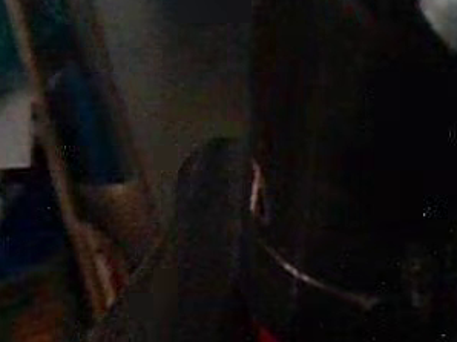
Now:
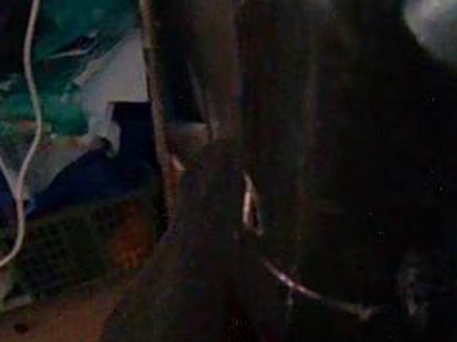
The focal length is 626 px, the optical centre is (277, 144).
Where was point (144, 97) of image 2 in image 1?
[29, 161]
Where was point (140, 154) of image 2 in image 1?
[42, 224]
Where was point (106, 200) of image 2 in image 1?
[2, 279]
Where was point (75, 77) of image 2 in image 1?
out of view
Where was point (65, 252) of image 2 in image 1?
out of view
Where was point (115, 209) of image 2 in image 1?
[16, 289]
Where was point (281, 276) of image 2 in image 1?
on the gripper
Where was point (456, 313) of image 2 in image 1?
on the gripper
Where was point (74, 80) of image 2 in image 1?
out of view
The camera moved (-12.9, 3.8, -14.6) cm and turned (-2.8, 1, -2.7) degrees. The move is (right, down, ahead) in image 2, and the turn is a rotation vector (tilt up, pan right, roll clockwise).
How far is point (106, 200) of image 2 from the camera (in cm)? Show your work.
Same point in image 1: (2, 279)
Lens distortion: small
With the camera's turn undone = (2, 279) rotated by (2.8, -1, 2.7) degrees = (-14, 235)
Parallax in x = -14 - 106 = -120 px
Pixels from centre = -14 - 277 = -291 px
Depth = (focal length * move right - pixels from centre * move ahead) / parallax = (626 * (-12.9) - (-291) * (-14.6)) / (-120) = (-8075.4 - 4248.6) / (-120) = -12324 / (-120) = 102.7 cm
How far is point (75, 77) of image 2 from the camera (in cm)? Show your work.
Same point in image 1: out of view, so can't triangulate
Estimated depth: about 88.4 cm
